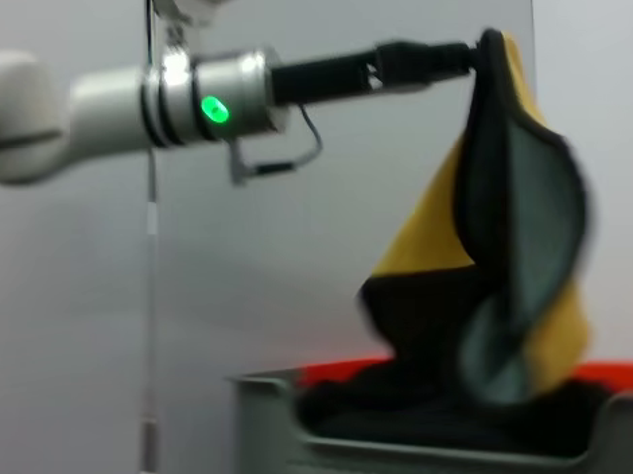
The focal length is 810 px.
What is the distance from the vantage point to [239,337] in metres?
0.756

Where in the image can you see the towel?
(511,255)

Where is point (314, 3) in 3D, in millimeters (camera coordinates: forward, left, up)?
(796, 2, 229)

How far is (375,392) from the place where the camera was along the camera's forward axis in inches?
23.88

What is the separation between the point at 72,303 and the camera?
712 mm

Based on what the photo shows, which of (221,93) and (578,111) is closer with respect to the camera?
(221,93)

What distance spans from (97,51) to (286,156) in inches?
7.64

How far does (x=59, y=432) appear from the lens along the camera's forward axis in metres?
0.702

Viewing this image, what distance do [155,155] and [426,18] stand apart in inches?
12.37

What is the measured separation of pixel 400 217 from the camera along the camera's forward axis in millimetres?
812

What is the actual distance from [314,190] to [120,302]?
208 mm

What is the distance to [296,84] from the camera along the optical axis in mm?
521

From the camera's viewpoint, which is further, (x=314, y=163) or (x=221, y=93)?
(x=314, y=163)

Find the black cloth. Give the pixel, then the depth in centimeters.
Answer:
(437,416), 55.8 centimeters

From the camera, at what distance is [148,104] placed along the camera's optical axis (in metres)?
0.532

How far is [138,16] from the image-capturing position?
2.445 feet

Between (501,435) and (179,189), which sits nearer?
(501,435)

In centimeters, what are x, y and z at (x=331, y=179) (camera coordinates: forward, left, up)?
(79.4, -1.5, 5.6)

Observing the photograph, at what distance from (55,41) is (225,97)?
27.1 cm
